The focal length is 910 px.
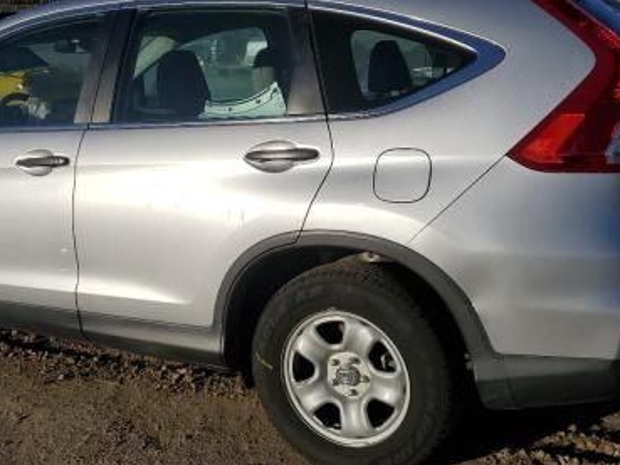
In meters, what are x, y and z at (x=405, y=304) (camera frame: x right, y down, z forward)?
(0.31, 0.24, 3.05)

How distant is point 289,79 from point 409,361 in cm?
108

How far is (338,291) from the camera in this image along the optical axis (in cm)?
313

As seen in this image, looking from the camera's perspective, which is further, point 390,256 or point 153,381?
point 153,381

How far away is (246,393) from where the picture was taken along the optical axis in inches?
161

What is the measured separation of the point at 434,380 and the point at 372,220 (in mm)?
567

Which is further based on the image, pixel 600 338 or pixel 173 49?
pixel 173 49

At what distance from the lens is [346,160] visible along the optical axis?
3.09m

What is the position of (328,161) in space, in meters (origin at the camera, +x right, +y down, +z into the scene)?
(0.06, -0.24, 3.12)

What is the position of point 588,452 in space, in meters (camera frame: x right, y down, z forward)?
(1.04, 0.83, 3.51)

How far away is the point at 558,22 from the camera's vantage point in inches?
119

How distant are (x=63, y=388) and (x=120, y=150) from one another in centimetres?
132

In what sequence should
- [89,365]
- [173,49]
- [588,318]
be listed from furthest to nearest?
[89,365] > [173,49] > [588,318]

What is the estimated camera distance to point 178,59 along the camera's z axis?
143 inches

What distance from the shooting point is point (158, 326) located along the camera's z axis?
11.7 feet

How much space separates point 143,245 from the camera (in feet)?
11.4

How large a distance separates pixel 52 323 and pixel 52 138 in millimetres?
793

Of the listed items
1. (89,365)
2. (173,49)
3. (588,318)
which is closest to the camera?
(588,318)

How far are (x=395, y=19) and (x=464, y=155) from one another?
1.91ft

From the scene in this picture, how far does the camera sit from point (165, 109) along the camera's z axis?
357 cm

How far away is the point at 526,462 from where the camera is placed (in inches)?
135

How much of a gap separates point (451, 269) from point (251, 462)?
1143mm
